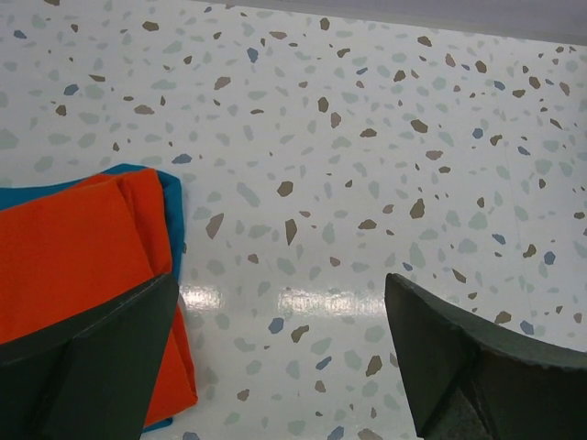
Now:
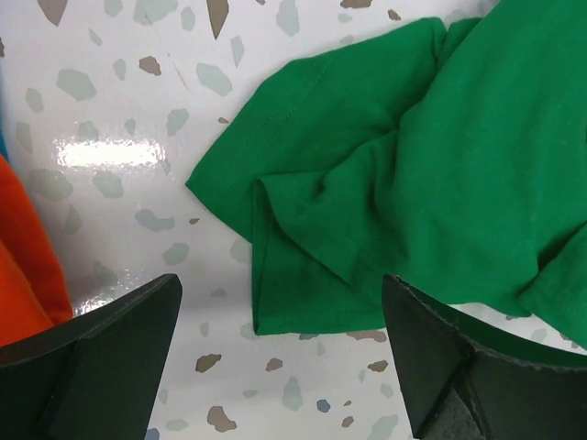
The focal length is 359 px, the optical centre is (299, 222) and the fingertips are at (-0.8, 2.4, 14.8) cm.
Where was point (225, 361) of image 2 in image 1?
out of view
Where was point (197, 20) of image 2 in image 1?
[280, 236]
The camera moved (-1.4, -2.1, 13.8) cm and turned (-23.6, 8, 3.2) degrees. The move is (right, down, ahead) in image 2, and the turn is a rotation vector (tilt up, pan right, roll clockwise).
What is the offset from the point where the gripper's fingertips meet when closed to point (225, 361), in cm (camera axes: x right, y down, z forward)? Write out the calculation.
Match in image 1: out of view, so can't triangulate
Depth by eye ≈ 20.0 cm
Right of the camera = (x − centre x) × depth / focal length = (225 − 299) × 20.0 / 359 = -4.1 cm
Down from the camera = (y − centre y) × depth / focal length = (361 − 222) × 20.0 / 359 = 7.7 cm
Offset = (right, down, depth) − fingertips = (-4.1, 7.7, 20.0) − (-0.8, 2.4, 14.8) = (-3.3, 5.3, 5.2) cm
If I closed now, would that point be between the fingertips? no
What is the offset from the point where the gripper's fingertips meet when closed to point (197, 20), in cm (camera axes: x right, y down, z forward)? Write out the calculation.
Match in image 1: (280, 236)
Lens distortion: small
With the camera's turn undone = (280, 236) rotated by (23.6, -8, -3.2) degrees = (221, 83)
Parallax in y = 83 − 20 = 63 px
Pixels from centre = 83 − 222 = -139 px
Depth = (focal length × move down − pixels from centre × move ahead) / parallax = (359 × (-2.1) − (-139) × 13.8) / 63 = (-753.9 − (-1918.2)) / 63 = 1164.3 / 63 = 18.5 cm
Right of the camera ≈ -5.4 cm
Down from the camera ≈ -10.5 cm
Offset = (right, down, depth) − fingertips = (-5.4, -10.5, 18.5) − (-0.8, 2.4, 14.8) = (-4.6, -12.9, 3.7) cm
If I closed now, would that point be between the fingertips? no
